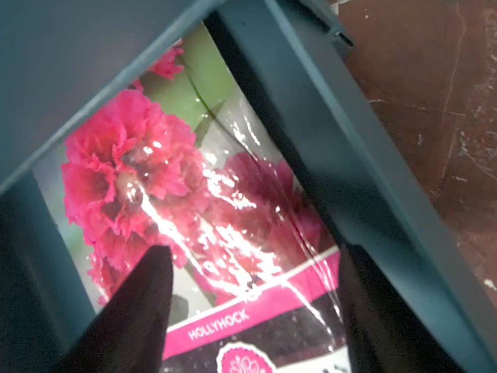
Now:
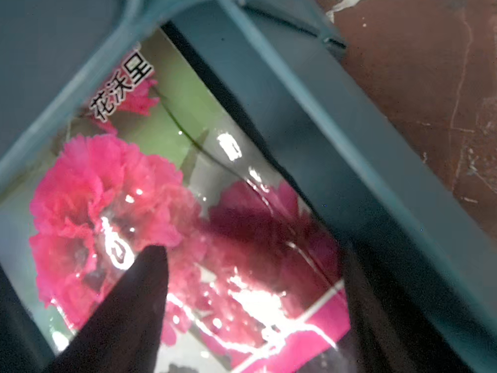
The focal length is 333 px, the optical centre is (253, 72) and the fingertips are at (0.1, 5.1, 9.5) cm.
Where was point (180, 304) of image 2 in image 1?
[180, 244]
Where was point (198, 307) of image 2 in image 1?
[194, 250]
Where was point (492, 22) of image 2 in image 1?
[484, 15]
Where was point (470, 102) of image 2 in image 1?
[462, 88]
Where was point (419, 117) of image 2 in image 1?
[415, 101]
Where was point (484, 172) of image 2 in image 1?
[474, 153]
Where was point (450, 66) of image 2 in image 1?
[444, 55]
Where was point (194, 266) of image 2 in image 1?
[195, 215]
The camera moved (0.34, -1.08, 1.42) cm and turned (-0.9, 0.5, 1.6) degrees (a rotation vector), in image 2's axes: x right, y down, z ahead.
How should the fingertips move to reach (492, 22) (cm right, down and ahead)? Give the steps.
Match in image 1: (484, 15)
Lens distortion: small
Without the rotation = (484, 15) rotated by (0.9, -0.5, -1.6) degrees = (479, 4)
Disparity in y = 4 − 22 = -18 px
Pixels from centre = 4 − 72 = -68 px
Depth = (focal length × move down − pixels from centre × move ahead) / disparity = (333 × (-1.08) − (-68) × 1.42) / (-18) = (-359.64 − (-96.56)) / (-18) = -263.08 / (-18) = 14.6 cm
Right of the camera ≈ 10.5 cm
Down from the camera ≈ -2.0 cm
From the fingertips = (right, down, depth) − fingertips = (10.5, -2.0, 14.6) − (0.1, 5.1, 9.5) = (10.4, -7.1, 5.1) cm
Is that point where the fingertips would close? no
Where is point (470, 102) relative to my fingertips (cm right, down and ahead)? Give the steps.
Match in image 1: (462, 88)
Lens distortion: small
Without the rotation = (462, 88) rotated by (0.9, -0.5, -1.6) degrees = (458, 77)
Disparity in y = 77 − 102 = -25 px
Pixels from centre = 77 − 72 = 5 px
Depth = (focal length × move down − pixels from centre × move ahead) / disparity = (333 × (-1.08) − 5 × 1.42) / (-25) = (-359.64 − 7.1) / (-25) = -366.74 / (-25) = 14.7 cm
Right of the camera = (x − centre x) × depth / focal length = (470 − 253) × 14.7 / 333 = 9.6 cm
Down from the camera = (y − centre y) × depth / focal length = (102 − 72) × 14.7 / 333 = 1.3 cm
From the fingertips = (right, down, depth) − fingertips = (9.6, 1.3, 14.7) − (0.1, 5.1, 9.5) = (9.5, -3.8, 5.2) cm
Is that point where the fingertips would close? no
